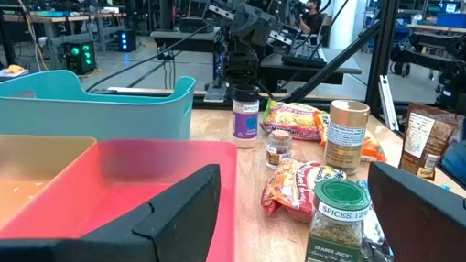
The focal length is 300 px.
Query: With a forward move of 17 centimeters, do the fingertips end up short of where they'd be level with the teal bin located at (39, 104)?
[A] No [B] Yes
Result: [B] Yes
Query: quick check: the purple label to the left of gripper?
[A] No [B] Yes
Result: [B] Yes
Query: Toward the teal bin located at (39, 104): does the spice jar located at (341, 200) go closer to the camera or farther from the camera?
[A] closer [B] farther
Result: [B] farther
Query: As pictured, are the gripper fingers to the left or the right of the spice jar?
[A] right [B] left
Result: [B] left
